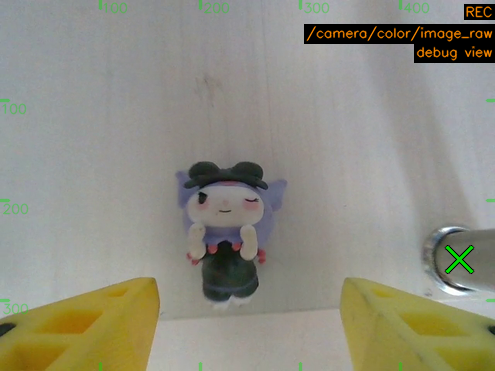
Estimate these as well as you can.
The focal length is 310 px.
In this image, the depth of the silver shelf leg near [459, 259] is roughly 123 millimetres.
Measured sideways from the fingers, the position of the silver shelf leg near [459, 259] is 86 millimetres right.
